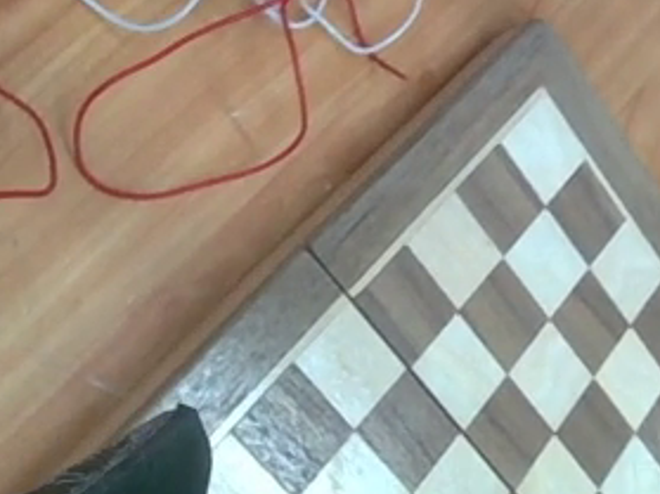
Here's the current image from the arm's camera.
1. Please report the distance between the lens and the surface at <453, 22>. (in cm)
41 centimetres
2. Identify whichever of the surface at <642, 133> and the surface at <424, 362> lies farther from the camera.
the surface at <642, 133>
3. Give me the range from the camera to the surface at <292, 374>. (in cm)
32 centimetres
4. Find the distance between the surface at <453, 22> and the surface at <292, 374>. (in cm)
16 centimetres
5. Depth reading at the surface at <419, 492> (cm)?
34 centimetres
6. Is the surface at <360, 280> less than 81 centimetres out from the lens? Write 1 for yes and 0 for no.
1
